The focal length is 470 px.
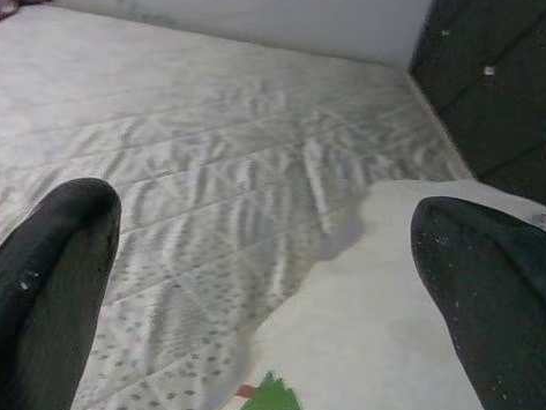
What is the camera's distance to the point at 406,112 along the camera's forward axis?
1053 mm

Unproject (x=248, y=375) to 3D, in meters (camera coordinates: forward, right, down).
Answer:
(0.365, -0.019, 0.130)

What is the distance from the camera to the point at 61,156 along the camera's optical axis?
697 mm

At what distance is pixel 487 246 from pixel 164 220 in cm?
58.3

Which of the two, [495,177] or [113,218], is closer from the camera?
[113,218]

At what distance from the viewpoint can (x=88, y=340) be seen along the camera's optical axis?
0.089 meters

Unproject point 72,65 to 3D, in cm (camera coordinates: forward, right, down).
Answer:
(95.4, -42.9, -29.7)

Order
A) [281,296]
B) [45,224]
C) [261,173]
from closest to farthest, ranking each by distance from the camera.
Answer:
[45,224] < [281,296] < [261,173]

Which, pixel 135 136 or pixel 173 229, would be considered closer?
pixel 173 229

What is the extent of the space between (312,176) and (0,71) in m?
0.650

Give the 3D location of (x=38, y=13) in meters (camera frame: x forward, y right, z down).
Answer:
(1.163, -0.617, -0.504)

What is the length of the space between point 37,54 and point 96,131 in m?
0.350

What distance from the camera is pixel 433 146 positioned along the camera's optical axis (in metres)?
0.954

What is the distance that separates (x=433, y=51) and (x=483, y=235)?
1.168m

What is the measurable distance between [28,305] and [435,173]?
2.879 feet

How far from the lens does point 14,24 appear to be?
1.072 meters

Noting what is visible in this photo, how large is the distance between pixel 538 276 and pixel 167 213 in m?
0.604

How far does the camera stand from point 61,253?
0.225 ft

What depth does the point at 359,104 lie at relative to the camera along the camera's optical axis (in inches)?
41.20

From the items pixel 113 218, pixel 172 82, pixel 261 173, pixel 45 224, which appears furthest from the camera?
pixel 172 82

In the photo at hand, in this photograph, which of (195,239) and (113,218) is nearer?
(113,218)

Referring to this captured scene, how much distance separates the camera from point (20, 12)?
1.147 metres

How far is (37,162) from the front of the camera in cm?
67.5
